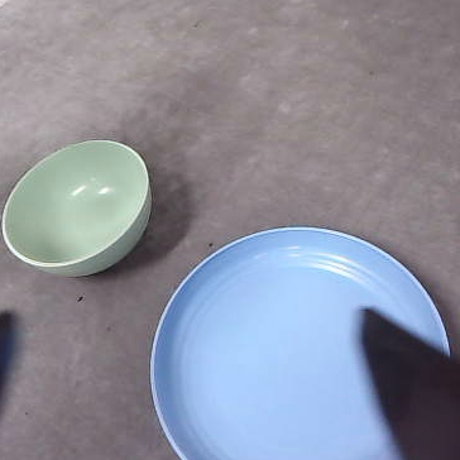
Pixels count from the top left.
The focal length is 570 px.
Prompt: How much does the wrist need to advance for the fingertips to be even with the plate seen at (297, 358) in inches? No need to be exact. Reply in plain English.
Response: 9 inches from the fingertips.

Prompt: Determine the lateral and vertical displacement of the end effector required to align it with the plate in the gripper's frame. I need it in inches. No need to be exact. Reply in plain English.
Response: Just 3 inches right and 7 inches down.

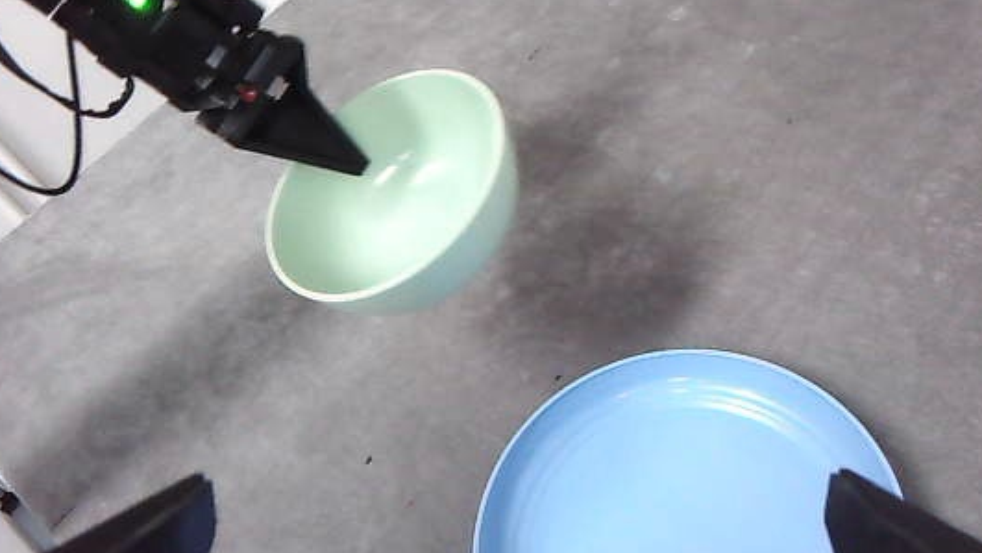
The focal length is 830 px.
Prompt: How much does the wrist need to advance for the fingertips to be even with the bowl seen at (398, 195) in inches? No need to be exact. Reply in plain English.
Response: 14 inches from the fingertips.

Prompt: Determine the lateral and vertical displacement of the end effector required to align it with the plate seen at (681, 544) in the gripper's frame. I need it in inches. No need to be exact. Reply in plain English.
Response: Just 3 inches right and 7 inches down.

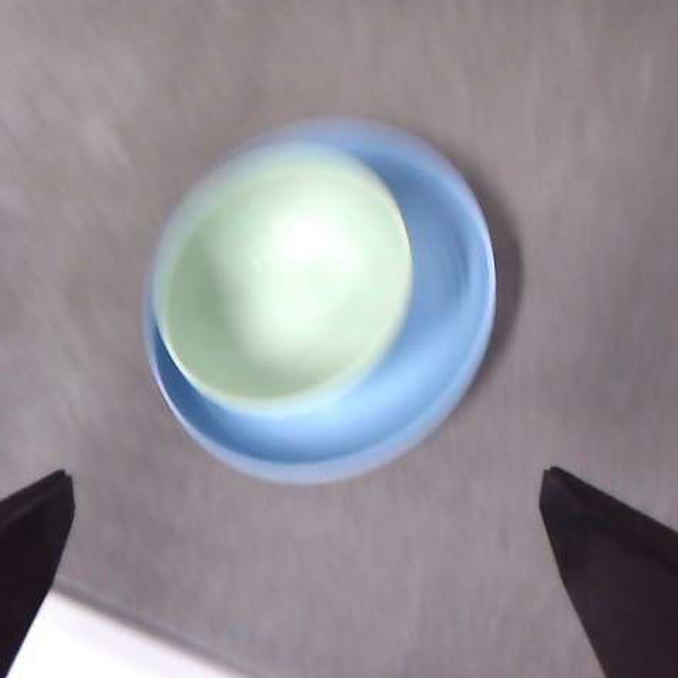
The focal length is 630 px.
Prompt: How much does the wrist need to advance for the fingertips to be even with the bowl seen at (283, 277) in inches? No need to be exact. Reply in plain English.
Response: 10 inches from the fingertips.

